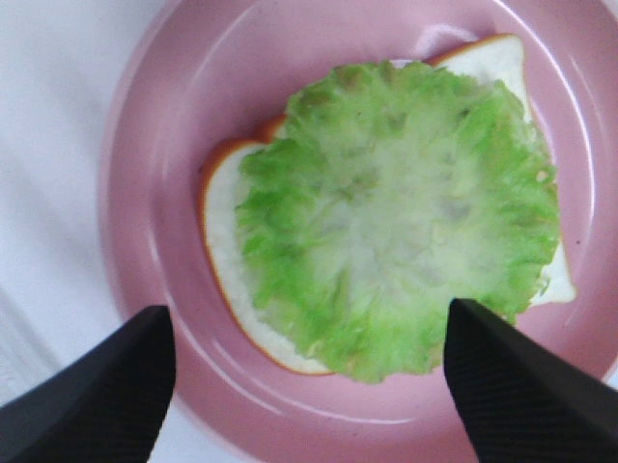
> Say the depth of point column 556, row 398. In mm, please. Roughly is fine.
75 mm
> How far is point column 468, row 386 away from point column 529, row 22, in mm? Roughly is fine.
141 mm
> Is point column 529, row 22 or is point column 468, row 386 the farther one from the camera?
Point column 529, row 22
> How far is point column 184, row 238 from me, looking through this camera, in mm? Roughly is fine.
172 mm
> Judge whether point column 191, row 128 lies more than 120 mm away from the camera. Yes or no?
Yes
